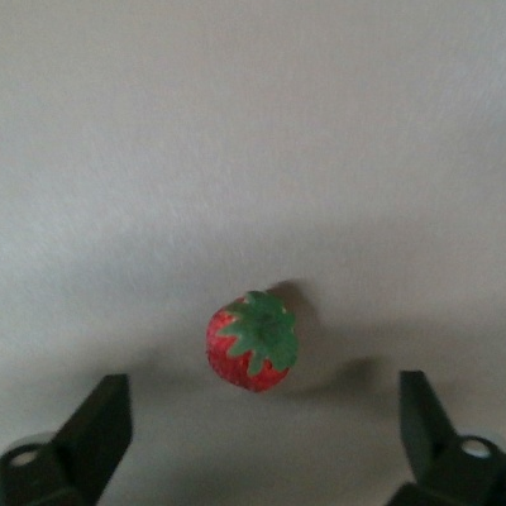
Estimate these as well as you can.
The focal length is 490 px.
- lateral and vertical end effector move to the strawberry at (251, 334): 0 cm to the left, then 2 cm up.
